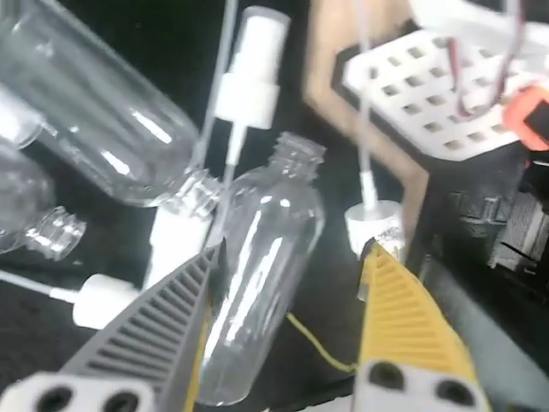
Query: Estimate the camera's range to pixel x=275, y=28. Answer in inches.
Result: That's 6.0 inches.
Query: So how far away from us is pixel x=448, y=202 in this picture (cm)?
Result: Estimated at 18.0 centimeters.
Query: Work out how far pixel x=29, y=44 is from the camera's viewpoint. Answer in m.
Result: It's roughly 0.160 meters from the lens.
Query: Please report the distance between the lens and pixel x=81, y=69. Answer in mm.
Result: 162 millimeters.
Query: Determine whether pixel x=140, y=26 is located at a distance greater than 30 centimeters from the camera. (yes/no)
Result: No
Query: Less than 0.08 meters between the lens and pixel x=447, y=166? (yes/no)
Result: No
